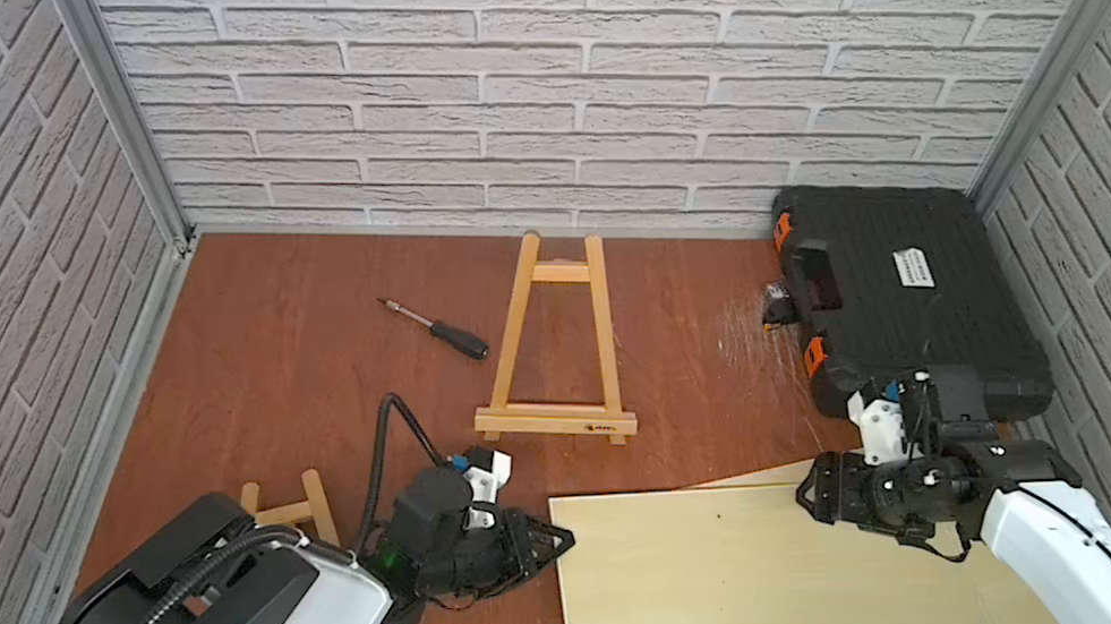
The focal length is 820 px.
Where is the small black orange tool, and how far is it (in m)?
(779, 309), 1.131 m
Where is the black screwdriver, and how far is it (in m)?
(467, 343), 1.090 m
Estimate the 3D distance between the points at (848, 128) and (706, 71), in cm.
22.4
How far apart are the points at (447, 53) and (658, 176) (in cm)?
35.6
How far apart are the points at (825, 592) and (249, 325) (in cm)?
79.1
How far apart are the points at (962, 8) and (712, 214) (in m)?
0.415
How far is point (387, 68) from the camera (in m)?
1.059
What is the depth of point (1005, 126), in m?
1.122
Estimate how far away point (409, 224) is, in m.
1.264
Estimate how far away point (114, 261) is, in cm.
110.3
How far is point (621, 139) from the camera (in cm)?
115.4
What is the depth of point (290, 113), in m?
1.122
